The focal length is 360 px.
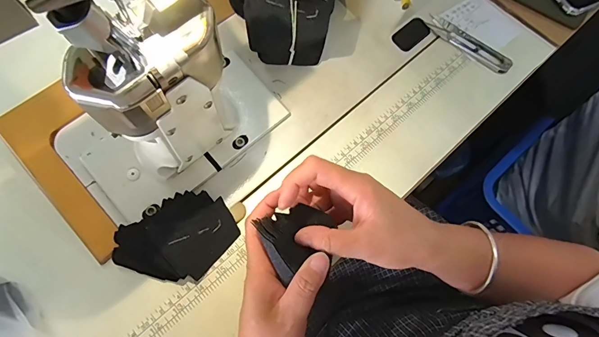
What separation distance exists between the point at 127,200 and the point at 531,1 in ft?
1.774

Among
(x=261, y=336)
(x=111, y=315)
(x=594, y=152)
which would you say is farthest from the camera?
(x=594, y=152)

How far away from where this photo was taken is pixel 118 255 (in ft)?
1.118

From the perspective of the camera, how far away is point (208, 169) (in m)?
0.368

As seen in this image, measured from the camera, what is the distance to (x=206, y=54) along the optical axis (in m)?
0.238

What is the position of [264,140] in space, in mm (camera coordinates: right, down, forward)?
(-39, -31, 391)

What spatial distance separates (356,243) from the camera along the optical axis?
0.875ft

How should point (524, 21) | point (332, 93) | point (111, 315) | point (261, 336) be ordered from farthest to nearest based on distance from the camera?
point (524, 21) > point (332, 93) > point (111, 315) > point (261, 336)

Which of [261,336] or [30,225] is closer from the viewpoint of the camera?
[261,336]

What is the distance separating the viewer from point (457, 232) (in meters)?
0.300

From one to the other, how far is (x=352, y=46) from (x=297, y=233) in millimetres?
261

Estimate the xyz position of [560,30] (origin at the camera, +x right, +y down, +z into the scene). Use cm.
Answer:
(32.4, -17.1, 44.2)

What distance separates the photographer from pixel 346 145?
397 millimetres

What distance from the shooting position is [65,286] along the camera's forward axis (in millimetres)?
337

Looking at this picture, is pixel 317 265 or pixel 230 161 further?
pixel 230 161

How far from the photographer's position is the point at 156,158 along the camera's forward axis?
343 mm

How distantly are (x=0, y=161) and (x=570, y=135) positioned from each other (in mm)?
854

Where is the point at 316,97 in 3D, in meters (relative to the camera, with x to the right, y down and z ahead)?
(0.020, -0.083, 0.414)

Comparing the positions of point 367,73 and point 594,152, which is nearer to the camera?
point 367,73

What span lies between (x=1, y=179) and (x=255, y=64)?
296mm

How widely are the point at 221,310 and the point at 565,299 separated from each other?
30.7cm

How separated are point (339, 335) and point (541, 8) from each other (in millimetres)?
493

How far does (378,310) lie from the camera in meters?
0.470
